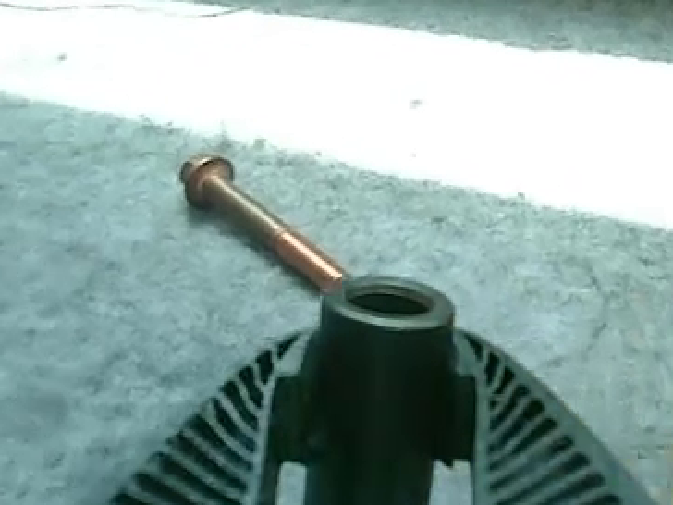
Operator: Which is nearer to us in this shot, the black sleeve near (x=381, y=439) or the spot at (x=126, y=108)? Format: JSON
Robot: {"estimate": "black sleeve near (x=381, y=439)"}
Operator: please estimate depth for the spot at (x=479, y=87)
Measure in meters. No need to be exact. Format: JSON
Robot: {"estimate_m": 0.33}
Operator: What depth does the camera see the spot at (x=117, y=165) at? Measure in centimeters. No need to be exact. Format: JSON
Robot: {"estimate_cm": 32}
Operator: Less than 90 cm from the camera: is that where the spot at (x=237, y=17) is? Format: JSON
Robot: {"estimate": true}
